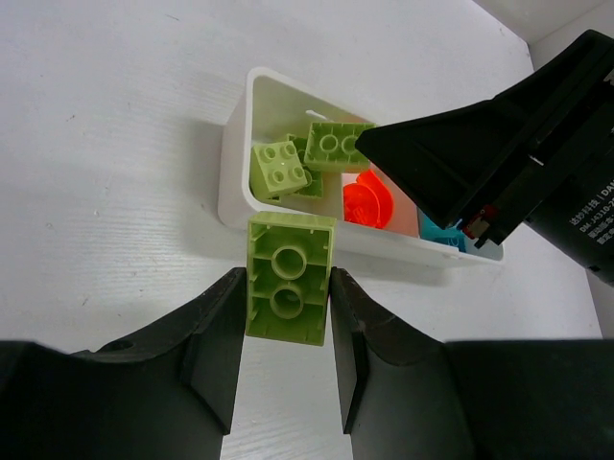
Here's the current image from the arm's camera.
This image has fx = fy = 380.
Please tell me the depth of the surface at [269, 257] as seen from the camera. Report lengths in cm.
It's roughly 14.0 cm from the lens.
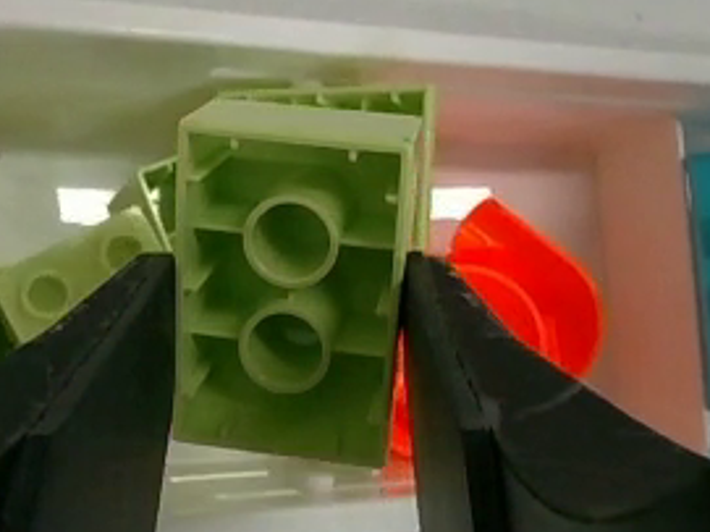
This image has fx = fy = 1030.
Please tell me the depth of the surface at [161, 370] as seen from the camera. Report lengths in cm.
It's roughly 13.0 cm from the lens.
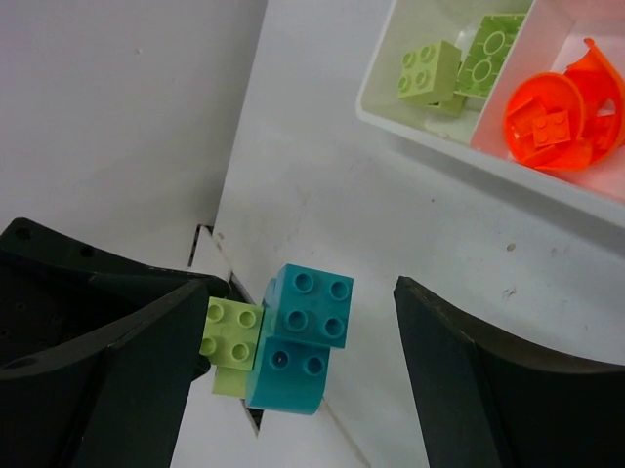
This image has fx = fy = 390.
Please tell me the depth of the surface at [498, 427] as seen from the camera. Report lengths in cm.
It's roughly 6.6 cm from the lens.
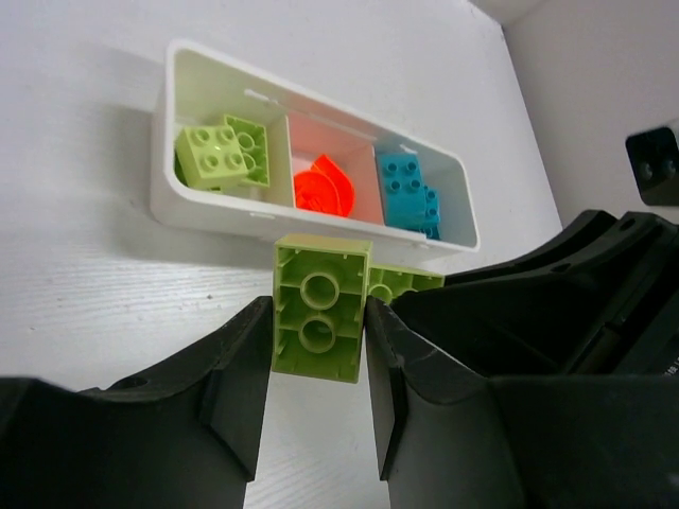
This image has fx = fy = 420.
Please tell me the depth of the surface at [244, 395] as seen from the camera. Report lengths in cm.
It's roughly 9.8 cm from the lens.
